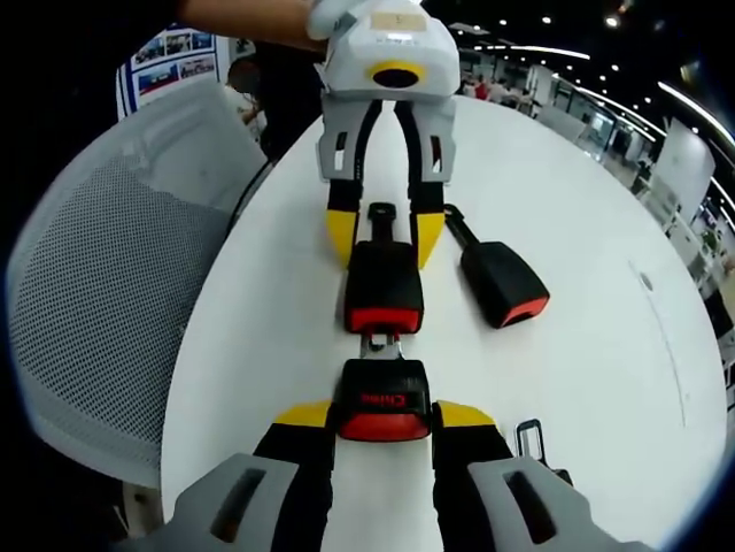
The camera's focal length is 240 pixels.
Compute the depth of the spot at (353,475) in camera coordinates. [cm]
=> about 11.2cm
How far is the spot at (252,153) to the spot at (478,393) in cm?
=> about 41.4cm
the camera and the spot at (535,350) less than 7.4cm apart? Write 1 for yes and 0 for no.
=> 0
closer to camera: the spot at (561,399) or the spot at (252,153)?
=> the spot at (561,399)
